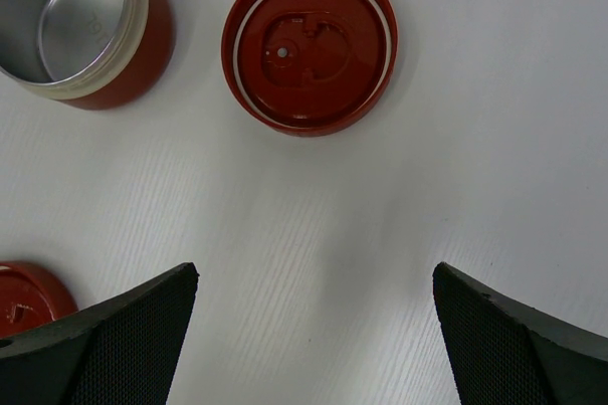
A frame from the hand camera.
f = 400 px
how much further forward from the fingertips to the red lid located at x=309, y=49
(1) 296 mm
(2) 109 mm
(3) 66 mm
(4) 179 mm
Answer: (4) 179 mm
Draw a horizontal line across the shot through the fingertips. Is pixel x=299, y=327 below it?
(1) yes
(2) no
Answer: (1) yes
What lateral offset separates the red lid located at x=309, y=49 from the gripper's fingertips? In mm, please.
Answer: Left 4 mm
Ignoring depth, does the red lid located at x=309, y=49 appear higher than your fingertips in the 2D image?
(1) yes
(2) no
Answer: (1) yes
